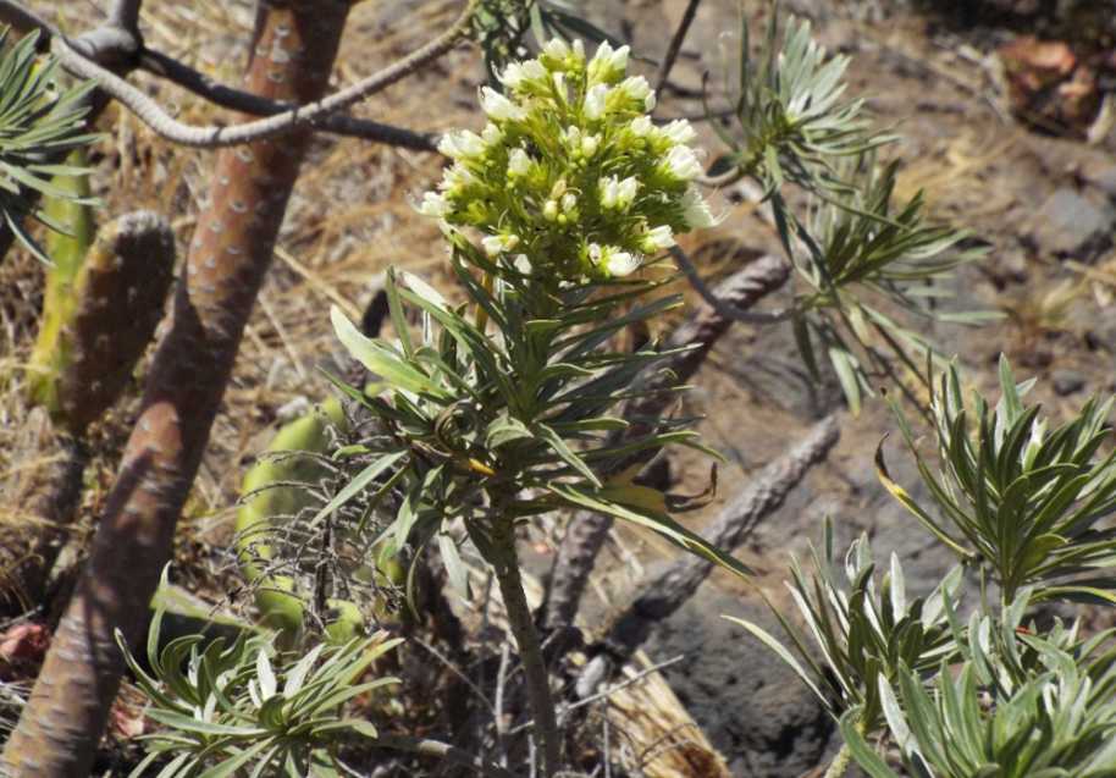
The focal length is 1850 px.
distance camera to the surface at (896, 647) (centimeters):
71.0
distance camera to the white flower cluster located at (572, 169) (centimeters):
64.9
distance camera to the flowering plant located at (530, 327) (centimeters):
65.0
